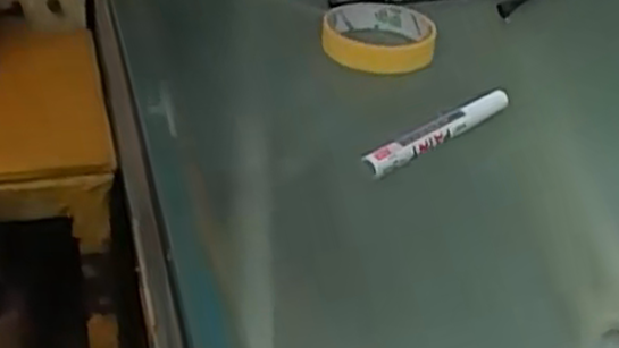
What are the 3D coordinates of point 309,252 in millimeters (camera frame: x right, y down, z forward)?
(1, 61, 709)

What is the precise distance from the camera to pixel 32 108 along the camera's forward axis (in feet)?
3.486

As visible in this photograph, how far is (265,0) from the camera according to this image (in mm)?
825

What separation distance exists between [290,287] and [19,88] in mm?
510

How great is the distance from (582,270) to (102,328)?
0.559 m

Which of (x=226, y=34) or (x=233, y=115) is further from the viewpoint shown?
(x=226, y=34)

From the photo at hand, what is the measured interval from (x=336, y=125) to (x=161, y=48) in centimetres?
30.8

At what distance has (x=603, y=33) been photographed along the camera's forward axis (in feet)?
2.685

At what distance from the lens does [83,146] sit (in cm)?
104.5

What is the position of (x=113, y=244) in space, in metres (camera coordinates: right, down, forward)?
(-0.195, 0.070, 0.939)

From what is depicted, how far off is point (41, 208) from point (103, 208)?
5.7 centimetres

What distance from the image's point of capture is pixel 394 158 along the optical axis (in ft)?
1.882

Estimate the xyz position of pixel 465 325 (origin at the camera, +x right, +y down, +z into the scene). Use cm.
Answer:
(12.1, 11.8, 69.3)

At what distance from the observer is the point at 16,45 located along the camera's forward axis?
110.3 centimetres

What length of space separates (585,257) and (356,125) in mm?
205

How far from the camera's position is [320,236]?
27.98 inches

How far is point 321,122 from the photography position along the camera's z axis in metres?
0.716

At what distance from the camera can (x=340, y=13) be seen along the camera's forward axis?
2.477 feet

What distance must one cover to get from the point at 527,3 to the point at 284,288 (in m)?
0.377

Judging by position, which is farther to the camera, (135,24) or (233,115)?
(135,24)
